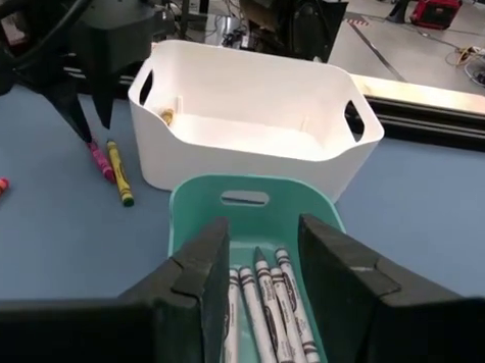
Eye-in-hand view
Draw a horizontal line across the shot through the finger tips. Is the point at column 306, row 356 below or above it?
The point at column 306, row 356 appears below the finger tips in the shot.
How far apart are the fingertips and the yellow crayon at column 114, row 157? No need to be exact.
Measured at the fingertips, my distance to the yellow crayon at column 114, row 157 is 218 millimetres.
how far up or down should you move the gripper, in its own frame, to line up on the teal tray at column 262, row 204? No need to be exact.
The up/down offset of the teal tray at column 262, row 204 from the tool axis, in the gripper's own frame, is 44 millimetres down.
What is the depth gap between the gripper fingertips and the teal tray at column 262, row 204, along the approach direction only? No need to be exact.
The axial distance from the jaws to the teal tray is 116 millimetres.
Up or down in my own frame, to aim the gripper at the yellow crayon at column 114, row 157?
In the gripper's own frame, pointing straight at the yellow crayon at column 114, row 157 requires the gripper to move down.
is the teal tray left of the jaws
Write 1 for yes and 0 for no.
0
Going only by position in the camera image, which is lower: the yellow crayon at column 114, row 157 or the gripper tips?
The gripper tips are lower in the camera image.
